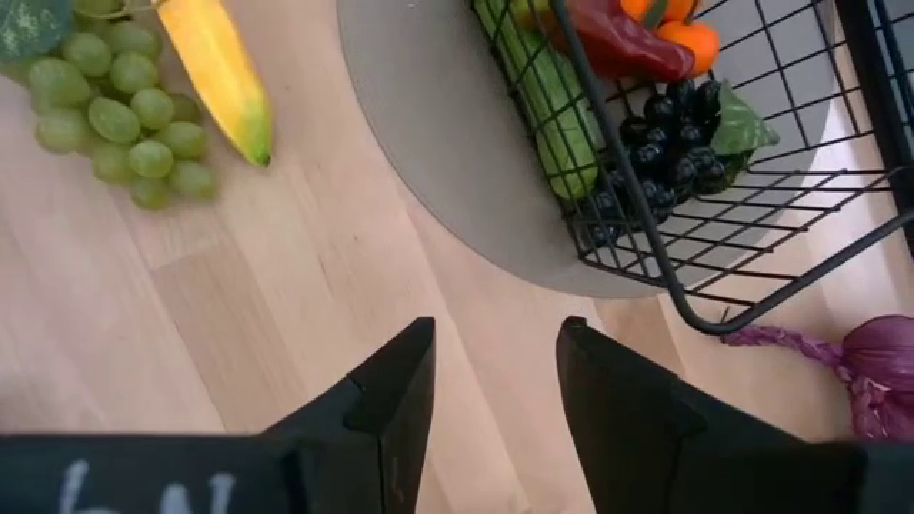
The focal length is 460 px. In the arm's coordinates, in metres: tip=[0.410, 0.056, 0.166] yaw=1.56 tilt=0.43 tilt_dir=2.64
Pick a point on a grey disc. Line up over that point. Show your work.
Grey disc: at (430, 159)
Where the gripper would land: (415, 293)
Gap right in the picture ≈ 0.009 m
Gap up in the picture ≈ 0.081 m
Picture right, in the arm's axes = (cos(yaw), sin(yaw)) = (cos(1.56), sin(1.56)) = (0.011, 1.000)
Picture up, in the arm's axes = (-sin(yaw), cos(yaw)) = (-1.000, 0.011)
Move = gap right * picture right + gap up * picture up = 0.009 * (0.011, 1.000) + 0.081 * (-1.000, 0.011) = (-0.081, 0.010) m
Target = tip + move = (0.410, 0.056) + (-0.081, 0.010) = (0.329, 0.066) m
Length of the move = sqrt((-0.081)^2 + 0.010^2) = 0.082 m
Lined up before moving (within 0.02 m)? 0.082 >= 0.02, so no
